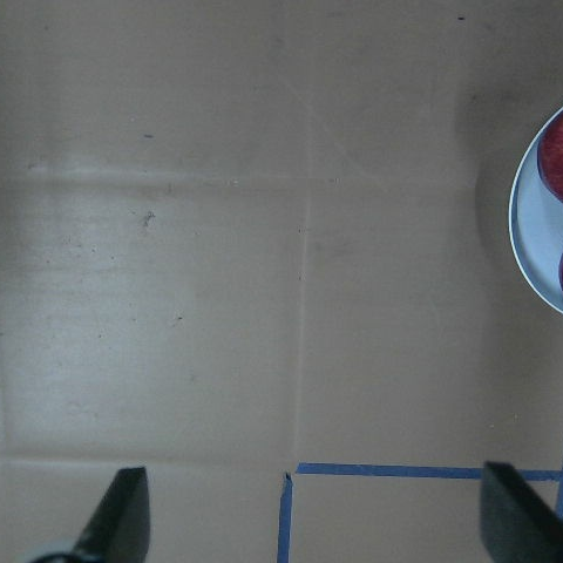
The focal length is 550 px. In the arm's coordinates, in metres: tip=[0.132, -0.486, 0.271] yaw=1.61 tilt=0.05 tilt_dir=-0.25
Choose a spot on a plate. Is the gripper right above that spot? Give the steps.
Plate: at (527, 224)
Spot straight below the gripper: (291, 301)
Error right in the image: about 0.177 m
Error up in the image: about 0.058 m
Image right, in the arm's axes = (cos(yaw), sin(yaw)) = (cos(1.61), sin(1.61)) = (-0.039, 0.999)
Image up, in the arm's axes = (-sin(yaw), cos(yaw)) = (-0.999, -0.039)
Move = error right * image right + error up * image up = 0.177 * (-0.039, 0.999) + 0.058 * (-0.999, -0.039) = (-0.065, 0.175) m
New position = tip + move = (0.132, -0.486) + (-0.065, 0.175) = (0.067, -0.311) m
Distance to move = sqrt((-0.065)^2 + 0.175^2) = 0.187 m
Lined up (within 0.02 m)? 0.187 >= 0.02, so no
